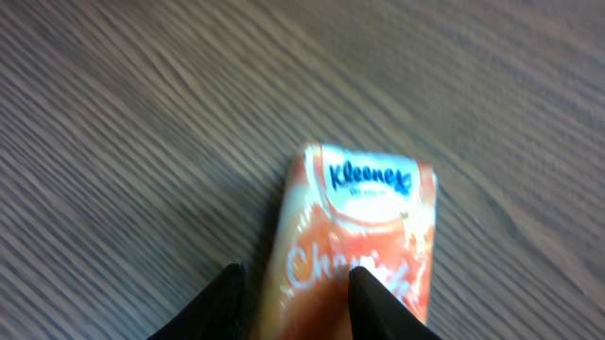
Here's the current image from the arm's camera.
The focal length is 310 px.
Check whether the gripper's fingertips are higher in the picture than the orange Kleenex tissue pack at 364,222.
no
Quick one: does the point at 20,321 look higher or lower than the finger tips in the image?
lower
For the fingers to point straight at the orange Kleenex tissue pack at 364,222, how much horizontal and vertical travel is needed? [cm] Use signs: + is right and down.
(+2.0, -1.6)
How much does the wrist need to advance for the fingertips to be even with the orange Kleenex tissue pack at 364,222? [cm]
0.9
